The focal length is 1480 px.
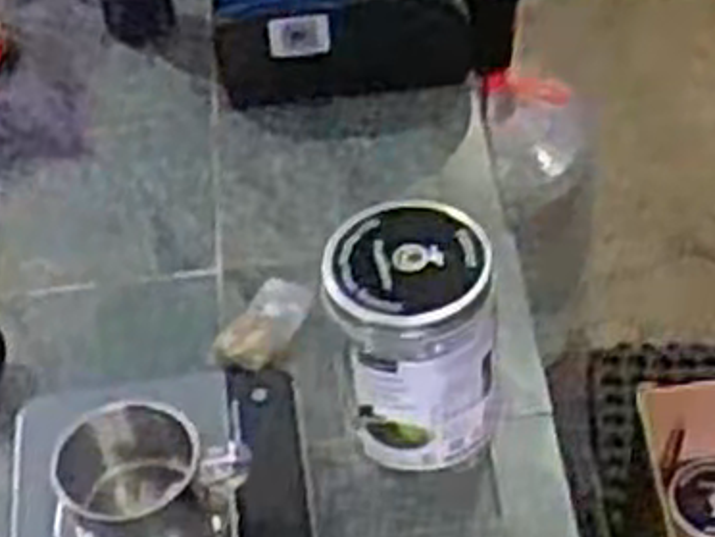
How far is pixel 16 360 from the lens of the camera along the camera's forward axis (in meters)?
0.912

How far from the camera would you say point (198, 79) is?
3.617ft

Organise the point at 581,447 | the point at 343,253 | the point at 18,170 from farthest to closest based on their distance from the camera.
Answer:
the point at 581,447
the point at 18,170
the point at 343,253

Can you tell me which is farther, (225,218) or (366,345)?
(225,218)

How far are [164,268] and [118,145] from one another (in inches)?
5.15

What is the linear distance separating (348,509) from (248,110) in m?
0.359

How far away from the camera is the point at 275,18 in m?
1.032

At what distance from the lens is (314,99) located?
107.6cm

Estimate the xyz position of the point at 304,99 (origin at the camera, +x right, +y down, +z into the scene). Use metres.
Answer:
(-0.038, -0.122, 1.077)

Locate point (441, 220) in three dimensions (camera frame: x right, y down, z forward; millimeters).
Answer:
(45, -26, 790)

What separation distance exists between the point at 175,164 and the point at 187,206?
0.161ft

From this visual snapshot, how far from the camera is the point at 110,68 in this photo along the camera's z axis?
111.9 cm

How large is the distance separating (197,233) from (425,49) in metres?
0.228

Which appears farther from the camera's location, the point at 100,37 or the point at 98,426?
the point at 100,37

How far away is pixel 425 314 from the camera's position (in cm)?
74.5

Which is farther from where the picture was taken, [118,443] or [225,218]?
[225,218]

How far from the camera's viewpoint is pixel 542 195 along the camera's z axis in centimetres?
195.1

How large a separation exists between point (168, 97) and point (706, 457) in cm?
57.8

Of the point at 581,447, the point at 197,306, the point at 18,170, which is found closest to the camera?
the point at 197,306

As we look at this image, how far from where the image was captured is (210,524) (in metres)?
0.789

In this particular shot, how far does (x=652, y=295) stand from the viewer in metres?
2.301

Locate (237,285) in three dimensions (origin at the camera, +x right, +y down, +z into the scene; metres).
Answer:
(-0.077, 0.011, 0.958)

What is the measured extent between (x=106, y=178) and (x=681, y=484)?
1.927 ft
